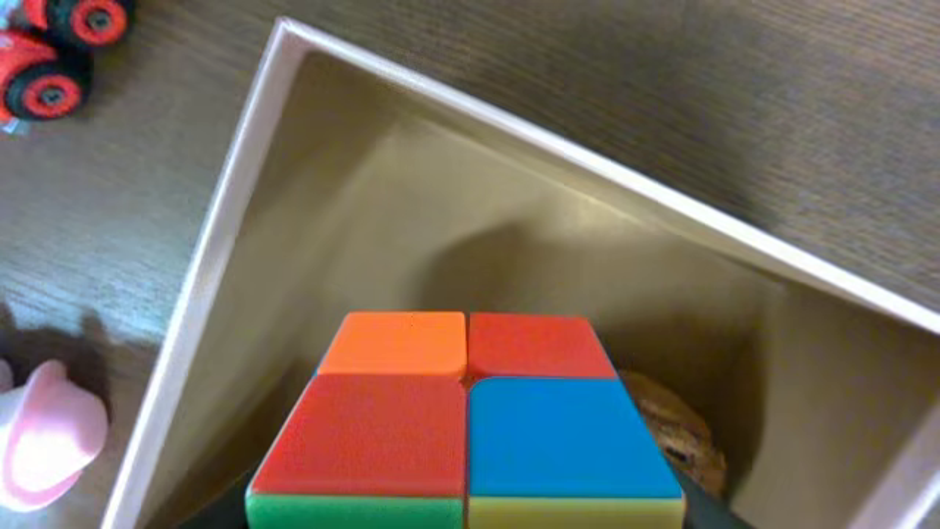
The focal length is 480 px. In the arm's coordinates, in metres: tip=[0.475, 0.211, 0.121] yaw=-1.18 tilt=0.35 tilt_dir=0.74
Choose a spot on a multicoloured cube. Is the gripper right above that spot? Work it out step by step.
Multicoloured cube: pixel (469, 419)
Where the gripper would land: (501, 311)
Offset right in the image ≈ 0.004 m
Offset up in the image ≈ 0.015 m, after correcting for the viewing angle (in raw pixels, the point is below the landing spot)
Image right, in the arm's axes = (cos(yaw), sin(yaw)) = (cos(-1.18), sin(-1.18)) = (0.381, -0.925)
Image up, in the arm's axes = (-sin(yaw), cos(yaw)) = (0.925, 0.381)
Move = offset right * image right + offset up * image up = 0.004 * (0.381, -0.925) + 0.015 * (0.925, 0.381) = (0.015, 0.002) m
Target = tip + move = (0.475, 0.211) + (0.015, 0.002) = (0.490, 0.213) m
Length of the move = sqrt(0.015^2 + 0.002^2) = 0.015 m
Lined up (within 0.02 m)? 0.015 < 0.02, so yes
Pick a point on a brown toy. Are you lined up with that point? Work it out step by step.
Brown toy: pixel (679, 432)
Where the gripper would land: (501, 311)
Offset right in the image ≈ 0.063 m
Offset up in the image ≈ -0.027 m
Image right, in the arm's axes = (cos(yaw), sin(yaw)) = (cos(-1.18), sin(-1.18)) = (0.381, -0.925)
Image up, in the arm's axes = (-sin(yaw), cos(yaw)) = (0.925, 0.381)
Move = offset right * image right + offset up * image up = 0.063 * (0.381, -0.925) + (-0.027) * (0.925, 0.381) = (-0.001, -0.069) m
Target = tip + move = (0.475, 0.211) + (-0.001, -0.069) = (0.474, 0.142) m
Length of the move = sqrt((-0.001)^2 + (-0.069)^2) = 0.069 m
Lined up (within 0.02 m)? 0.069 >= 0.02, so no
